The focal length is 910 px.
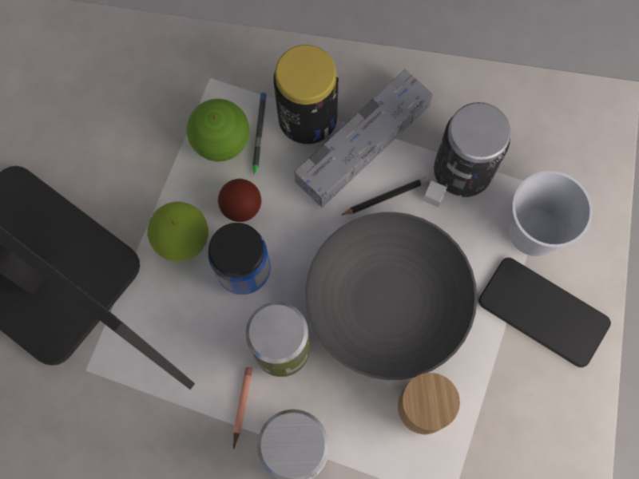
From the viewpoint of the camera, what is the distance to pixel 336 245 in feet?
3.519

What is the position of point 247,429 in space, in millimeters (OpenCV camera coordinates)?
(-83, 219, 1045)

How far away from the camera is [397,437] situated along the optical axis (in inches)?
41.02

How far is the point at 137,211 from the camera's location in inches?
43.98

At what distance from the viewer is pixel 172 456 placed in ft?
3.405

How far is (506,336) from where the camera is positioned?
107.3 centimetres

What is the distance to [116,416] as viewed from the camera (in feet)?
3.446

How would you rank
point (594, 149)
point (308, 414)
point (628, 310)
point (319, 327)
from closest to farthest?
point (308, 414)
point (319, 327)
point (594, 149)
point (628, 310)

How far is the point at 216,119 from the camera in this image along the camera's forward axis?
1.073 m

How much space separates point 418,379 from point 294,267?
212mm

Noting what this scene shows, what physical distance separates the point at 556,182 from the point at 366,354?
0.975ft

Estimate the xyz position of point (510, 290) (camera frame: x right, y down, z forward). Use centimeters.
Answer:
(22.7, 6.1, 107.9)

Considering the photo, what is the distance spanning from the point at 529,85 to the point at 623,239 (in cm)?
22.9

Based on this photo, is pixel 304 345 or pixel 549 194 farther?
pixel 549 194

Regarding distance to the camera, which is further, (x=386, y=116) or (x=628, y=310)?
(x=628, y=310)

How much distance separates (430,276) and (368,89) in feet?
0.848

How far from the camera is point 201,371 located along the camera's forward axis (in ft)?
3.489
